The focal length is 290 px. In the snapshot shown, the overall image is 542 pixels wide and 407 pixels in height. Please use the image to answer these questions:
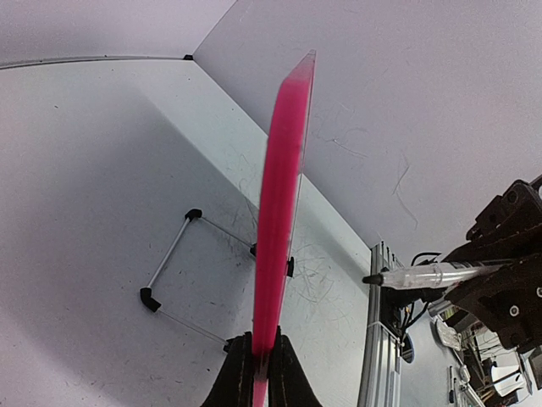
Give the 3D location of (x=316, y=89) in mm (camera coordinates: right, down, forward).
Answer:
(131, -271, 678)

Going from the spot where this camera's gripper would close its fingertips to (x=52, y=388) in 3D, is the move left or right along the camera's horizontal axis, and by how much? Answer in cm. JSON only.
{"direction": "left", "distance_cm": 16.3}

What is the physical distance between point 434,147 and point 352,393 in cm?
57.7

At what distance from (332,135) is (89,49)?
0.58 metres

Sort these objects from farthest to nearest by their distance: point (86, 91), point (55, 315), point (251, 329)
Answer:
point (86, 91)
point (251, 329)
point (55, 315)

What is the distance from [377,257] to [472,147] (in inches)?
15.11

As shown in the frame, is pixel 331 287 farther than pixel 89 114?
Yes

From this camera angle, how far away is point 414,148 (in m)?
0.65

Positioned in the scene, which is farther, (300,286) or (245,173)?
(245,173)

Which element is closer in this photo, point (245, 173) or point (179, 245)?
point (179, 245)

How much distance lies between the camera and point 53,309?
0.612 feet

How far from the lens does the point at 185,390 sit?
22.3 cm

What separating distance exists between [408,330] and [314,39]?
28.78 inches

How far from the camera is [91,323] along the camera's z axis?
204 mm

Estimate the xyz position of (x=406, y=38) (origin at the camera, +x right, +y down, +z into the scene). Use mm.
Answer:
(339, -378, 554)

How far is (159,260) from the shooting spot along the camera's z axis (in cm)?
29.8

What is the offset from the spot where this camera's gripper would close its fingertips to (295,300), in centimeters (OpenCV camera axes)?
(4.7, 10.1, 31.9)

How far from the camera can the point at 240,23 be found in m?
0.67

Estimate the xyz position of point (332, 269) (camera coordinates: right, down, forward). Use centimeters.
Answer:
(13.5, 13.9, 54.4)

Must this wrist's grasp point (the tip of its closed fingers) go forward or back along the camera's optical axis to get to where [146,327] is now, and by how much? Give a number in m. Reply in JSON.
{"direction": "forward", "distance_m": 0.146}

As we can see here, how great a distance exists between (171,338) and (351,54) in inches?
26.69

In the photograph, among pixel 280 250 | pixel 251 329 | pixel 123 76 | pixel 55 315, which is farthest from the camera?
pixel 123 76

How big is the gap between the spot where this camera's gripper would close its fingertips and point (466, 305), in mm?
96

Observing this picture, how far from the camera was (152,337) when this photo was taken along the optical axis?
23.9cm

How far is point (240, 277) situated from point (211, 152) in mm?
238

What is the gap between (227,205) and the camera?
44.3 centimetres

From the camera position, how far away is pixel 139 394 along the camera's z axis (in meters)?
0.19
